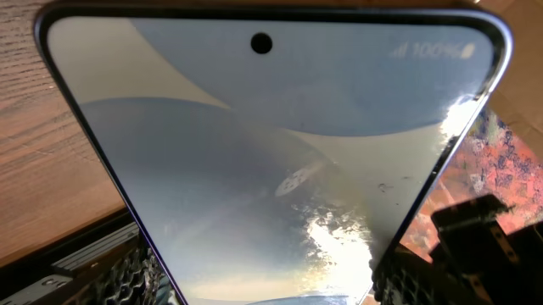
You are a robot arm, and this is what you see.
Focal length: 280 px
The side-to-side move that centers the gripper on the phone is 2 mm right.
The tool-frame vertical offset from the gripper line to the phone comes out to 53 mm up.
